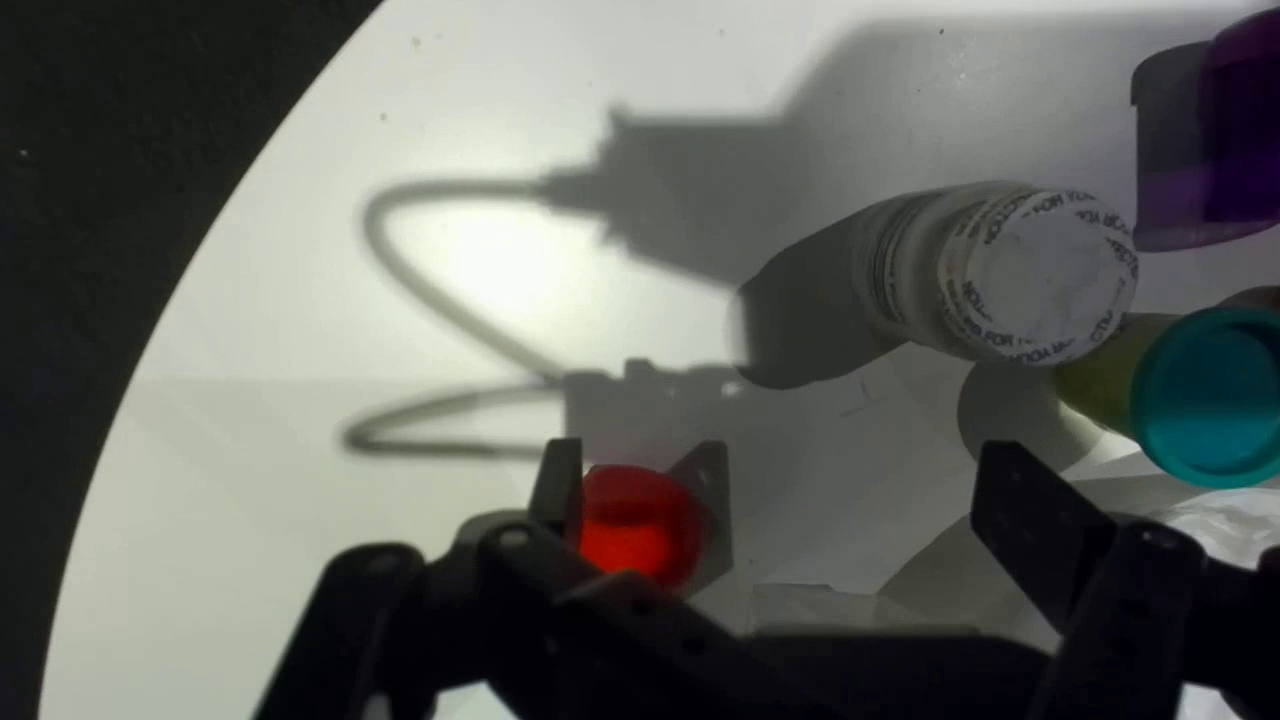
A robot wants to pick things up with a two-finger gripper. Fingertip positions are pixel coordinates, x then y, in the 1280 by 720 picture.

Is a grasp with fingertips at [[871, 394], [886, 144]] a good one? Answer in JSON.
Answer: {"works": false, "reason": "slips"}

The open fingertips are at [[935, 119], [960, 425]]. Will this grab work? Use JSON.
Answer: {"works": true}

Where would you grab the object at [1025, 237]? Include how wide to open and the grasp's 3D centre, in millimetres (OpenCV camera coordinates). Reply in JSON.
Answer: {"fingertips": [[964, 396], [1002, 148]], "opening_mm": 63, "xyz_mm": [86, -23, 187]}

